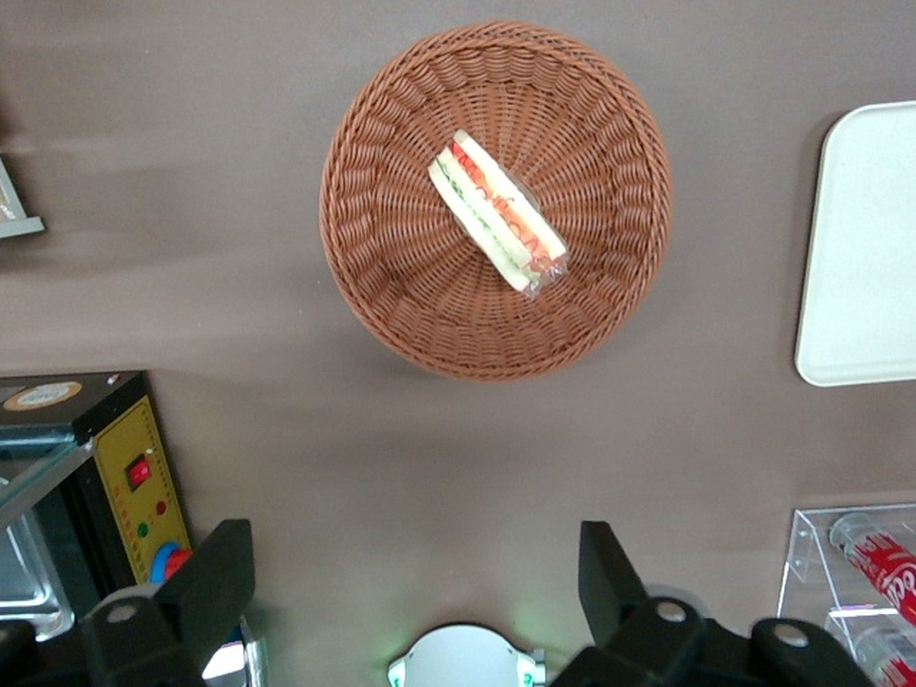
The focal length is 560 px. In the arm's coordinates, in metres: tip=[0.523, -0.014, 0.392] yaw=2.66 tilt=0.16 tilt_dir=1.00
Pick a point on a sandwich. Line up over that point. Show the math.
Sandwich: at (498, 211)
Where the gripper would land: (451, 276)
Offset right in the picture ≈ 0.039 m
Offset up in the picture ≈ 0.066 m
Picture right, in the arm's axes = (cos(yaw), sin(yaw)) = (cos(2.66), sin(2.66)) = (-0.886, 0.463)
Picture up, in the arm's axes = (-sin(yaw), cos(yaw)) = (-0.463, -0.886)
Move = offset right · picture right + offset up · picture up = 0.039 · (-0.886, 0.463) + 0.066 · (-0.463, -0.886) = (-0.065, -0.040) m
Goal = tip + move = (0.523, -0.014) + (-0.065, -0.040) = (0.458, -0.054) m
Length of the move = √((-0.065)² + (-0.040)²) = 0.076 m
Lined up to begin with (within 0.02 m)? 0.076 ≥ 0.02, so no
